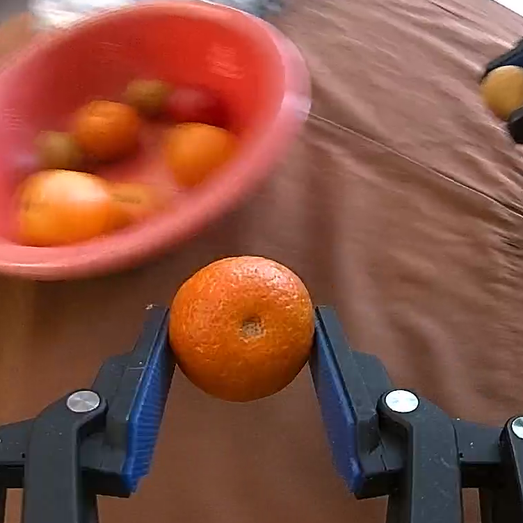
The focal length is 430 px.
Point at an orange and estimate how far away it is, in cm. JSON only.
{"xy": [240, 318], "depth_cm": 9.5}
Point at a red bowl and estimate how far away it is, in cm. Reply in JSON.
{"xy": [182, 42], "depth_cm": 25.4}
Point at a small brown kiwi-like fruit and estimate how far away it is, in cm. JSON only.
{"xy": [58, 152], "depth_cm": 23.3}
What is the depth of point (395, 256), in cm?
19.3
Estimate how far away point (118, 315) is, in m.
0.191
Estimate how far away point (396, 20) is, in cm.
31.5
